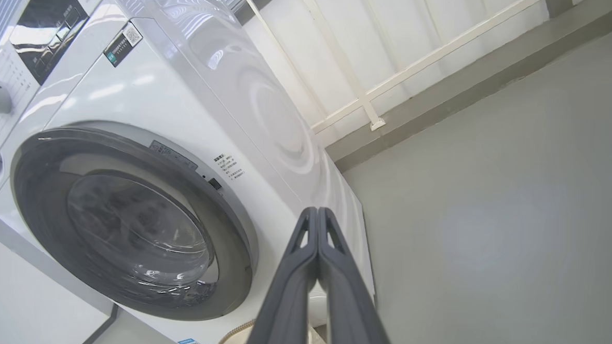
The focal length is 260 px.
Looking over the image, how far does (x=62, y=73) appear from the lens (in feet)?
1.186

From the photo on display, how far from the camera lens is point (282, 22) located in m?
1.028

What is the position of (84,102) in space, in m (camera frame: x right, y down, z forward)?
(-0.337, -0.106, 0.379)

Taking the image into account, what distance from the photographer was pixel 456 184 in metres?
0.722

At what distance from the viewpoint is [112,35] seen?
32.7 centimetres

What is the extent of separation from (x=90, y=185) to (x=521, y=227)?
0.881m

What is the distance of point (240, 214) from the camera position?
1.386ft

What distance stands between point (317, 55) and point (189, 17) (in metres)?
0.728

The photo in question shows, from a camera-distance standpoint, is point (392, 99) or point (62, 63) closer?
point (62, 63)

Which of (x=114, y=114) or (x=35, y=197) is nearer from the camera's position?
(x=114, y=114)

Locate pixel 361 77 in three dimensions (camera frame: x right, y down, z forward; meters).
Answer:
(0.239, -0.412, 1.098)

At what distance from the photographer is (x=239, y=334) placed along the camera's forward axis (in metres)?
0.604

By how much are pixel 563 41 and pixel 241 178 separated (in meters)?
1.173

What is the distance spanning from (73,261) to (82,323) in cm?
131.7

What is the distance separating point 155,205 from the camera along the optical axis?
1.797ft

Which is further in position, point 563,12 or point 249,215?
point 563,12

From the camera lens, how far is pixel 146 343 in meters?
1.069

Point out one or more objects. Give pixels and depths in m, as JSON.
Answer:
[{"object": "door", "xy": [134, 224], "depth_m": 0.586}, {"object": "white railing", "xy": [407, 72], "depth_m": 1.037}]
